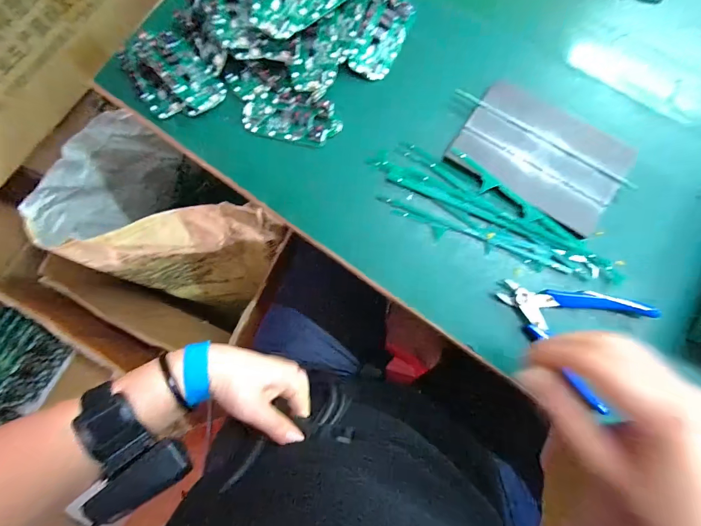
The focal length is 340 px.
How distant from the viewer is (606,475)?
0.593 ft

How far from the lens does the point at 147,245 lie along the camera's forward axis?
0.519 m

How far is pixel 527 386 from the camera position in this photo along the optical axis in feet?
0.681

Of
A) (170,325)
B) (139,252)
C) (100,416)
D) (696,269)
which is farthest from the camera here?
(170,325)

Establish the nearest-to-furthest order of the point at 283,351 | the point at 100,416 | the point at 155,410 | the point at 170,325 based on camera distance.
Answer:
the point at 100,416
the point at 155,410
the point at 283,351
the point at 170,325

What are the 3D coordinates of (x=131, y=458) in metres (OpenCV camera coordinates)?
(-0.172, 0.153, 0.263)

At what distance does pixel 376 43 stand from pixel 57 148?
49.0 centimetres

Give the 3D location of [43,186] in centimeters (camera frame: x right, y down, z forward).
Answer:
(-45.2, -11.3, 49.4)

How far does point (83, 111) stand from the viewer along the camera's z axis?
1.649 feet

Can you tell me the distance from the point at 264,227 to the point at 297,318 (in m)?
0.172

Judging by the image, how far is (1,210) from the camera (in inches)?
24.52

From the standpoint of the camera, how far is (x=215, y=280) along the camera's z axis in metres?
0.716

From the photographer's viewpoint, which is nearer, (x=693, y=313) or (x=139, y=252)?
(x=693, y=313)

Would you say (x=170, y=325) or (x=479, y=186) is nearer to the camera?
(x=479, y=186)

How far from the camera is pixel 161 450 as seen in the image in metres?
0.270

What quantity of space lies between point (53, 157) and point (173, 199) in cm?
24.0

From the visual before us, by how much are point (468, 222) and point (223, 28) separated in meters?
0.305

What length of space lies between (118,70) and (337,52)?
0.249 m

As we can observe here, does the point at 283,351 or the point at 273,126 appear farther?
the point at 283,351

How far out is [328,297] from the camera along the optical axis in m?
0.534

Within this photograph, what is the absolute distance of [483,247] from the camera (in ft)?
1.046

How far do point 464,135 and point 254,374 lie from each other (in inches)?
12.12

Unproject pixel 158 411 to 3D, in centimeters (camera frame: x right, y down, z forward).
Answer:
(-16.1, 12.5, 28.2)
